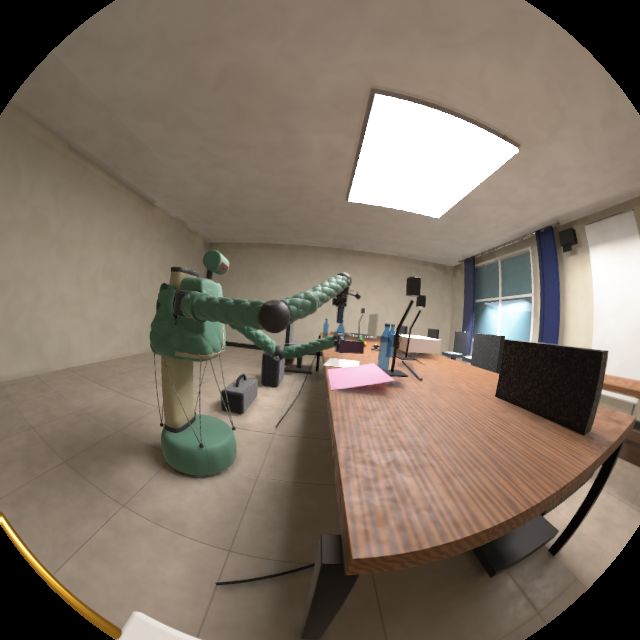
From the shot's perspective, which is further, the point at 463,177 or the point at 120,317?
the point at 120,317

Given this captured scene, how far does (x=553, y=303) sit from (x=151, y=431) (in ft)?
17.547

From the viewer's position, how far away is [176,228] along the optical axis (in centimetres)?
431.4

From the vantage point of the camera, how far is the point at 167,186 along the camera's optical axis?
2790 millimetres

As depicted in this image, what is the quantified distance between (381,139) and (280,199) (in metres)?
2.185

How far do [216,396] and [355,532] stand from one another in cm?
259.7

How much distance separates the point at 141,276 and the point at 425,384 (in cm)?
479.4

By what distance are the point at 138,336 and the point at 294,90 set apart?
15.223 ft

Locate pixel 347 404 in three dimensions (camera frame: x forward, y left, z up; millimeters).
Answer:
(694, -88, -270)

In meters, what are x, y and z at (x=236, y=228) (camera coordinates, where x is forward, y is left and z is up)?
(4.986, 2.018, 2.212)

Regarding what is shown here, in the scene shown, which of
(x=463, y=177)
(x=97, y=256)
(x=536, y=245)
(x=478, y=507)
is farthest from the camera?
(x=536, y=245)

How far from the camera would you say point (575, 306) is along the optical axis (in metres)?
1.969

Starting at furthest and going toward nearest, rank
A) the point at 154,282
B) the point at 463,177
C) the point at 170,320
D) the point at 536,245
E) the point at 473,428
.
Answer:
the point at 154,282 → the point at 536,245 → the point at 463,177 → the point at 170,320 → the point at 473,428

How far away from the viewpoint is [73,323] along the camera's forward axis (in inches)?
74.76

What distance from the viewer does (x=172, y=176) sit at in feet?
8.306

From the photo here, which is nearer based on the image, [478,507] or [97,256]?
[478,507]

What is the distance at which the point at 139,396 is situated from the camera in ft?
6.051

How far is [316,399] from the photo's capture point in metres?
2.753

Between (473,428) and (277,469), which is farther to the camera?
(277,469)

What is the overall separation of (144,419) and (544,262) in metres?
5.785

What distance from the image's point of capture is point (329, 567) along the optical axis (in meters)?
0.174

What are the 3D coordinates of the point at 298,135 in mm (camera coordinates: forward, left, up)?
(1940, 236, 2028)

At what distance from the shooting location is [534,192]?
70.04 inches
